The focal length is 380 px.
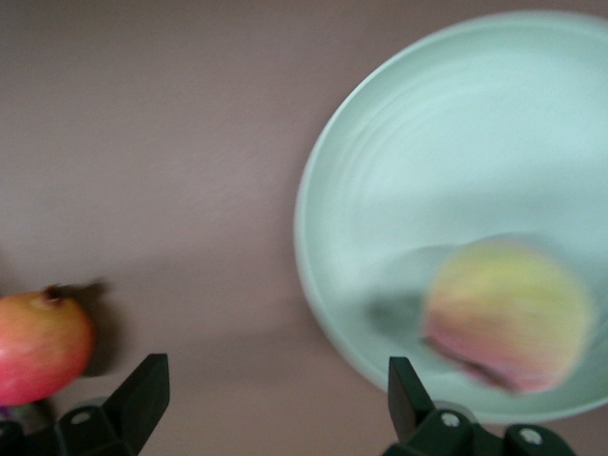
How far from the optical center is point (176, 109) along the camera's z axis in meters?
0.270

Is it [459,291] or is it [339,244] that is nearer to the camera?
[459,291]

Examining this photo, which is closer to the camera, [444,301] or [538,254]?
[444,301]

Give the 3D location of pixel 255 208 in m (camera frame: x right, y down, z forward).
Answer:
(-0.034, -0.014, 0.266)

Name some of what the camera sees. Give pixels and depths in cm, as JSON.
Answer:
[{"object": "peach", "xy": [506, 316], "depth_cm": 18.3}, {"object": "plate", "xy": [459, 140], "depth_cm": 23.0}]

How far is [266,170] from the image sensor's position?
26.1 cm

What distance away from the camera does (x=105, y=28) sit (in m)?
0.274

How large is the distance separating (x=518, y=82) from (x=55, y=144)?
33.2 cm

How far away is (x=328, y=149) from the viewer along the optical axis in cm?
23.1

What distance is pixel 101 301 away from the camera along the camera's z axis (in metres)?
0.303

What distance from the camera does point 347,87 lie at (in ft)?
0.799

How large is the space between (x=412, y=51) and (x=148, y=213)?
214 mm

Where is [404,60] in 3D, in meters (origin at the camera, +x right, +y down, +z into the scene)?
(0.058, -0.097, 0.214)

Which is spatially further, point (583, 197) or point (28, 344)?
point (28, 344)

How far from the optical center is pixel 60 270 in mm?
307

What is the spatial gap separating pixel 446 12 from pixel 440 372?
0.227 m

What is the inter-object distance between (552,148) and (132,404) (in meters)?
0.249

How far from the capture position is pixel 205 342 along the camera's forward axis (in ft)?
0.942
